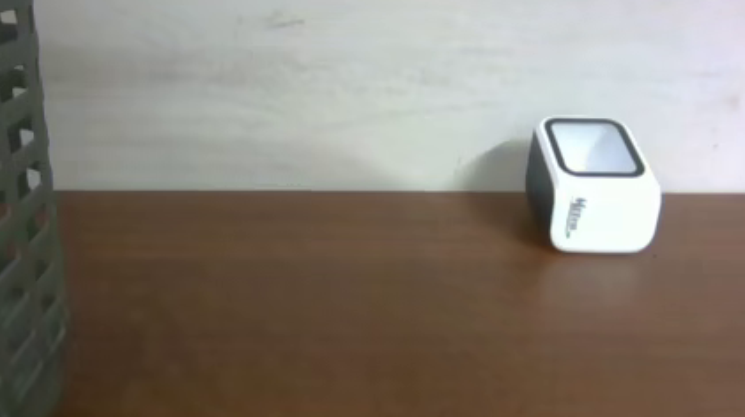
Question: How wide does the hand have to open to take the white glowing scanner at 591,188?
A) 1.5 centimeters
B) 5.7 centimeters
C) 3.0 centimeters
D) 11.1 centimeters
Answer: D

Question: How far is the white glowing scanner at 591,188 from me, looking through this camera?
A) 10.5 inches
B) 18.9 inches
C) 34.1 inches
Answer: B

